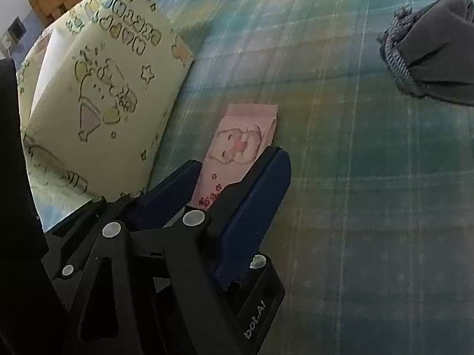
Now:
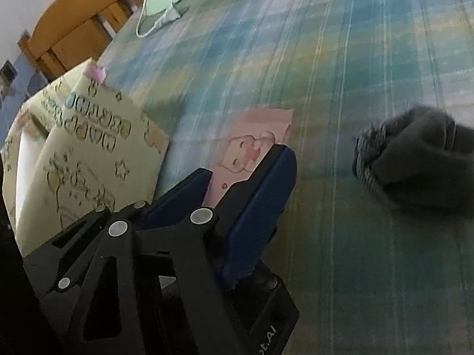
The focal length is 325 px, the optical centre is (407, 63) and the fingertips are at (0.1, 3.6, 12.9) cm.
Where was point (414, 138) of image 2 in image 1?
[441, 8]
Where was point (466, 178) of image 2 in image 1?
out of view
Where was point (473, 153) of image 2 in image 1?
out of view
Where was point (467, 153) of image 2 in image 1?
out of view
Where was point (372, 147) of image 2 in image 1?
[401, 26]
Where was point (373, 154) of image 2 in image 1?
[401, 32]
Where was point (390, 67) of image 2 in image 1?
out of view
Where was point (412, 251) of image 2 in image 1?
[428, 136]
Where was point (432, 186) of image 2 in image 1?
[453, 58]
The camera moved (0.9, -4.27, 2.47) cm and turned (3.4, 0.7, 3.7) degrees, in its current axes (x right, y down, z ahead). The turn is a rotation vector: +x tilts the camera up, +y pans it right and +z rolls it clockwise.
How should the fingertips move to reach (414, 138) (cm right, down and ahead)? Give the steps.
In image 1: (441, 8)
Lens distortion: small
With the camera's turn undone = (441, 8) rotated by (-3.4, -0.7, -3.7) degrees = (434, 26)
Disparity in y = 26 - 138 = -112 px
Pixels from centre = 26 - 63 = -37 px
Depth = (focal length · move down - pixels from centre · move ahead) / disparity = (325 · (-4.27) - (-37) · 2.47) / (-112) = (-1387.75 - (-91.39)) / (-112) = -1296.36 / (-112) = 11.6 cm
Right of the camera = (x - centre x) · depth / focal length = (414 - 407) · 11.6 / 325 = 0.2 cm
Down from the camera = (y - centre y) · depth / focal length = (138 - 63) · 11.6 / 325 = 2.7 cm
Offset = (right, down, depth) - fingertips = (0.2, 2.7, 11.6) - (0.1, 3.6, 12.9) = (0.1, -0.9, -1.3) cm
Between the fingers? maybe
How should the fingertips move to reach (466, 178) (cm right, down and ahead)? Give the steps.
In image 1: out of view, so can't triangulate
Estimated depth ≈ 11.7 cm
Right of the camera ≈ 2.3 cm
Down from the camera ≈ 4.4 cm
Offset = (right, down, depth) - fingertips = (2.3, 4.4, 11.7) - (0.1, 3.6, 12.9) = (2.2, 0.8, -1.2) cm
Between the fingers? maybe
